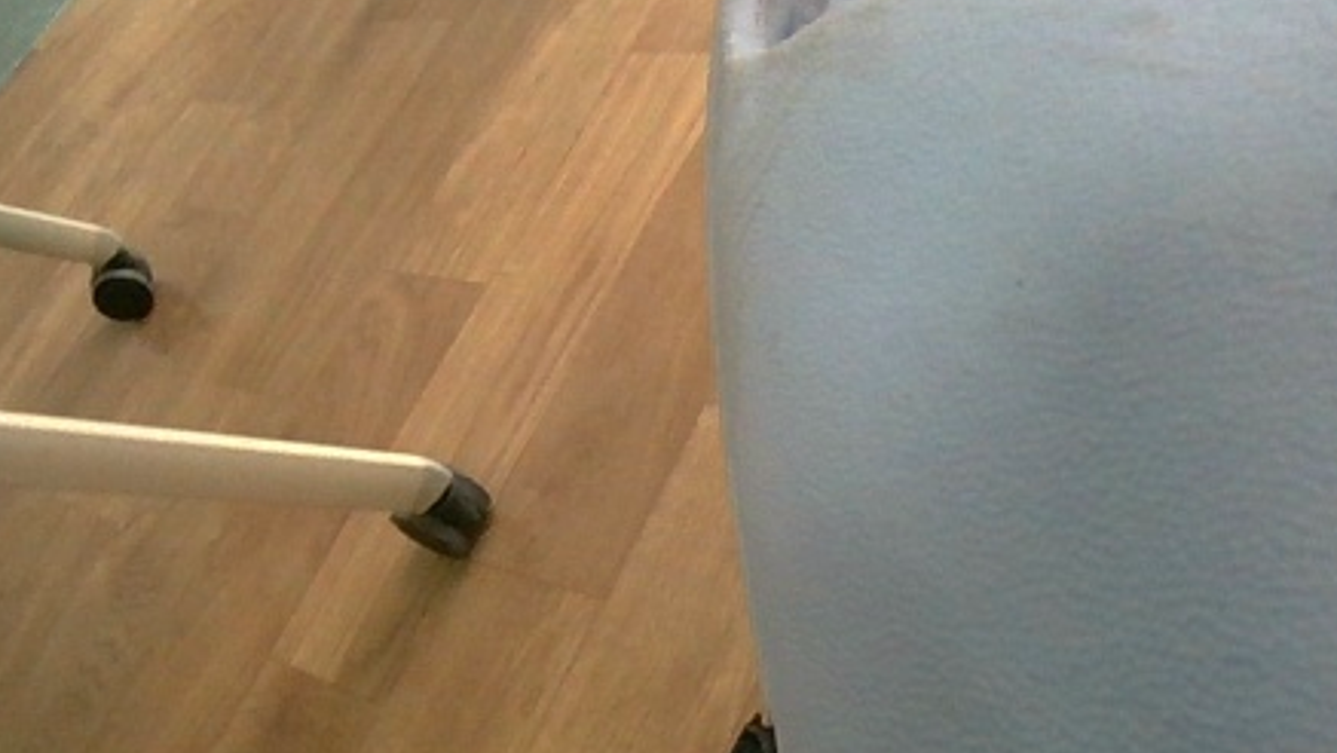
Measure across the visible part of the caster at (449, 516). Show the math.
Actual span ≈ 4.7 cm
Edges: (423, 543), (479, 487)
Apparent span = sqrt((479 - 423)^2 + (543 - 487)^2) = 79 px
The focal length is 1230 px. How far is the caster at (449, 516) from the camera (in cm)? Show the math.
Distance = focal length * actual span / apparent span = 1230 * 4.7 / 79 = 73.2 cm
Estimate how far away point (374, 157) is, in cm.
105.8
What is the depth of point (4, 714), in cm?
90.5
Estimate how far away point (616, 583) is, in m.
0.709
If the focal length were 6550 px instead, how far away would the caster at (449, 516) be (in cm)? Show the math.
Distance = focal length * actual span / apparent span = 6550 * 4.7 / 79 = 389.7 cm
